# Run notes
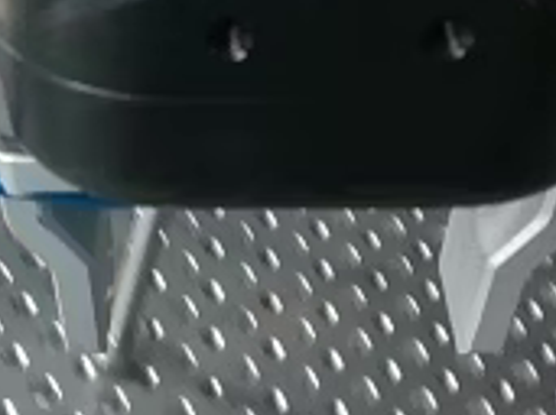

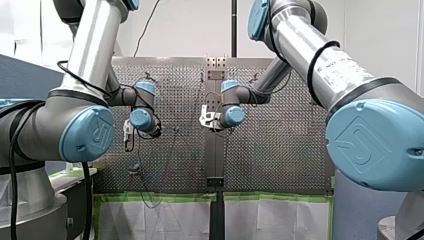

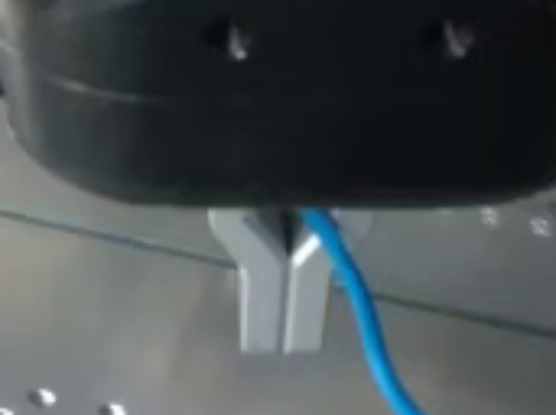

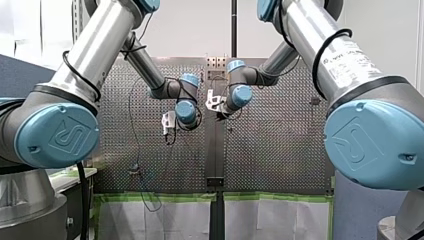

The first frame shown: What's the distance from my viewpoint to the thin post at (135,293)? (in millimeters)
278 mm

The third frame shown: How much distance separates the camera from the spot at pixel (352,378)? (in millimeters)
310 mm

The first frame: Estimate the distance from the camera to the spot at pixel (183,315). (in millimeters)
319 mm

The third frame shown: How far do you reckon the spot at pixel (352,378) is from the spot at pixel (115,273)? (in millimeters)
82 mm

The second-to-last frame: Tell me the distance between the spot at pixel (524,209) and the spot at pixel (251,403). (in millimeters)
158 mm

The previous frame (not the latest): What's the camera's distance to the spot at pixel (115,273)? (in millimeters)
314 mm

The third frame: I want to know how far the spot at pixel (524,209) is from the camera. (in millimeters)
396 mm

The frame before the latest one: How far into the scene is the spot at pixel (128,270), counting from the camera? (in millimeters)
316 mm

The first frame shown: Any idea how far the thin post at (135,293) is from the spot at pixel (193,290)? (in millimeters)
47 mm

